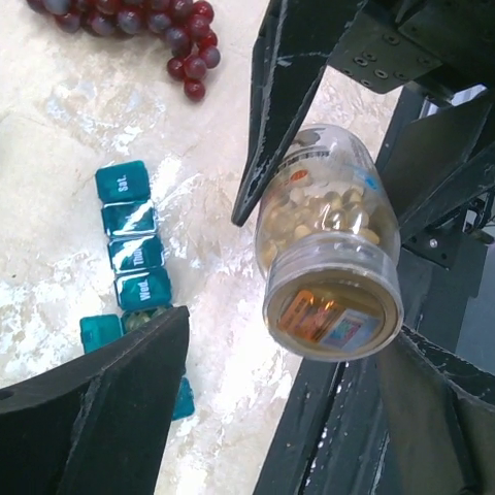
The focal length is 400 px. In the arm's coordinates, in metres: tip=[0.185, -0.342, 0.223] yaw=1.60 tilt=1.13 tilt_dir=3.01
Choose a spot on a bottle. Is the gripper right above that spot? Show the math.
Bottle: pixel (328, 236)
Going straight down, the gripper lands at: (279, 317)
Gap right in the picture ~ 0.002 m
Gap up in the picture ~ 0.019 m
Picture right, in the arm's axes = (cos(yaw), sin(yaw)) = (cos(1.60), sin(1.60)) = (-0.029, 1.000)
Picture up, in the arm's axes = (-sin(yaw), cos(yaw)) = (-1.000, -0.029)
Move = gap right * picture right + gap up * picture up = 0.002 * (-0.029, 1.000) + 0.019 * (-1.000, -0.029) = (-0.019, 0.001) m
Target = tip + move = (0.185, -0.342) + (-0.019, 0.001) = (0.166, -0.341) m
Distance to move = sqrt((-0.019)**2 + 0.001**2) = 0.019 m
Lined up (within 0.02 m)? 0.019 < 0.02, so yes
